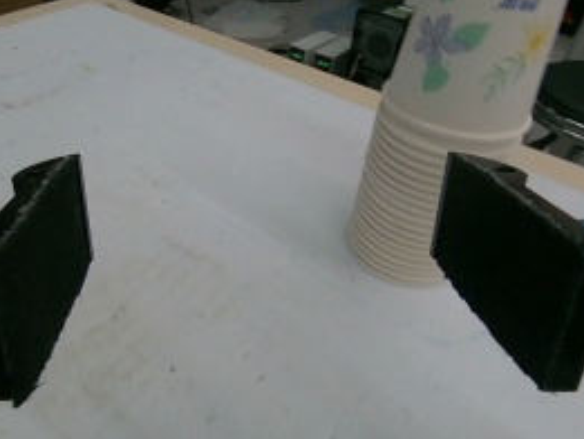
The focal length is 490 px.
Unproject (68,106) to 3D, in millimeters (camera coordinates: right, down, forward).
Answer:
(-202, -102, 414)

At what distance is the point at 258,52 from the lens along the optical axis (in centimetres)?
57.2

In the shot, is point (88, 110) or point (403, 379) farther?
point (88, 110)

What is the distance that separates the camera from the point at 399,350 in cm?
26.6

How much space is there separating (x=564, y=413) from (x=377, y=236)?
121mm

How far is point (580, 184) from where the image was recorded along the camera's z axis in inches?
15.66

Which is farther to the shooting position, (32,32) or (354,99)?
(32,32)

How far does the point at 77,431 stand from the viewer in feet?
0.69

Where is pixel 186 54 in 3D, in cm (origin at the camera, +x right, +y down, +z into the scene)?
(-11.4, -17.9, 51.5)

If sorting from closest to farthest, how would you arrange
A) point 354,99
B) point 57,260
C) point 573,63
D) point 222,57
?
point 57,260 < point 354,99 < point 222,57 < point 573,63

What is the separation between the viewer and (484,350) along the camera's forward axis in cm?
27.3

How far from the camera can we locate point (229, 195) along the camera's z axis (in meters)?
0.34

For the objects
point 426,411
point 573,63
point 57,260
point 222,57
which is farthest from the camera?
point 573,63

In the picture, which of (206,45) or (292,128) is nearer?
(292,128)

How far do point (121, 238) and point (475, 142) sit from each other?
20.8 centimetres

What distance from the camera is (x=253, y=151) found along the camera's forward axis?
0.39 metres

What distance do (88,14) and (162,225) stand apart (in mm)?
412

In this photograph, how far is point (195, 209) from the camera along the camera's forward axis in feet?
1.08

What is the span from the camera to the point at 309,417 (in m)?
0.23

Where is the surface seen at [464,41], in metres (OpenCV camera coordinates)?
(0.071, -0.074, 0.212)

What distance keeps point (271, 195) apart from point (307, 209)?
2.7 centimetres

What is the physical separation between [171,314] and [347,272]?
0.358ft

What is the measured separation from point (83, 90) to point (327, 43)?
5.071ft
